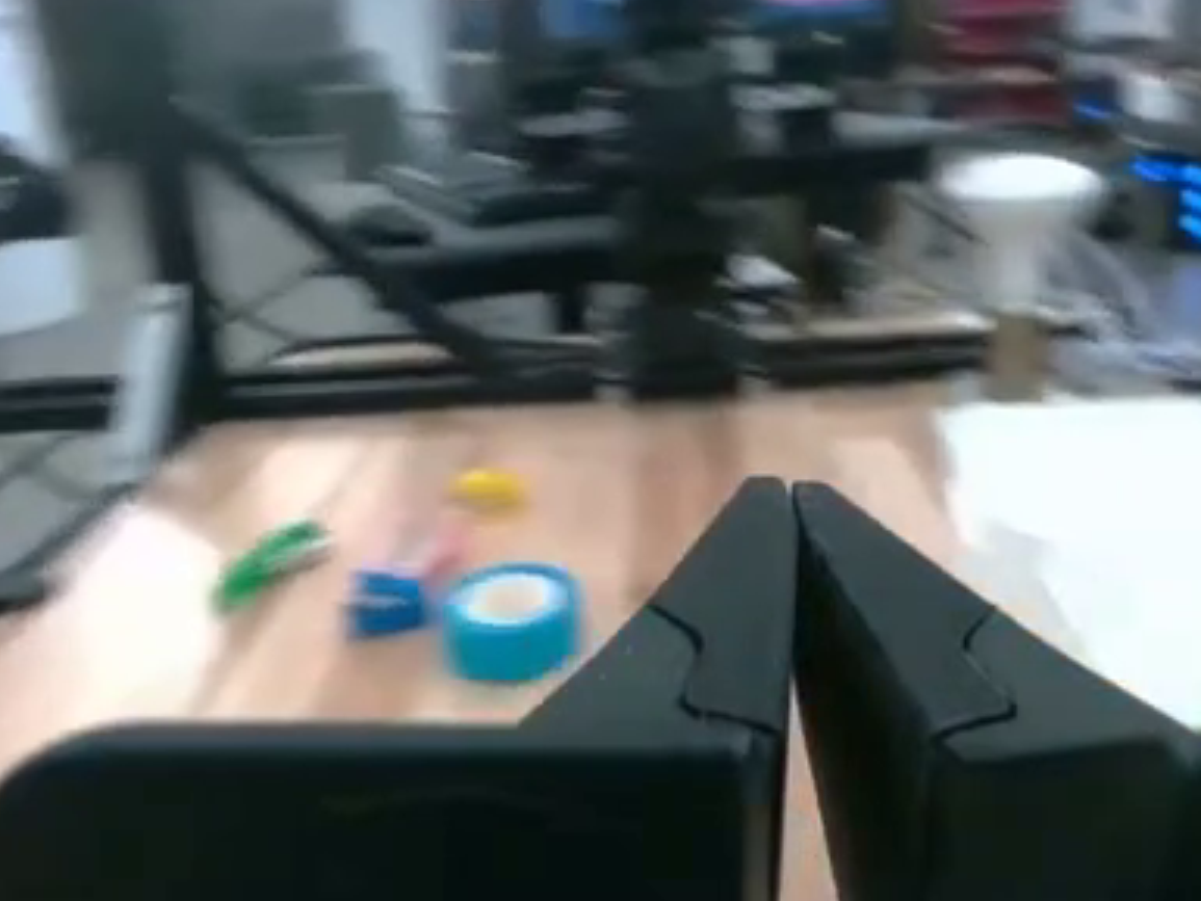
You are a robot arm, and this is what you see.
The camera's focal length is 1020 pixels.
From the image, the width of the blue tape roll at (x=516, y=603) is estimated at 6 cm.
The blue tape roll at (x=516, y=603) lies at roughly 48 cm from the camera.
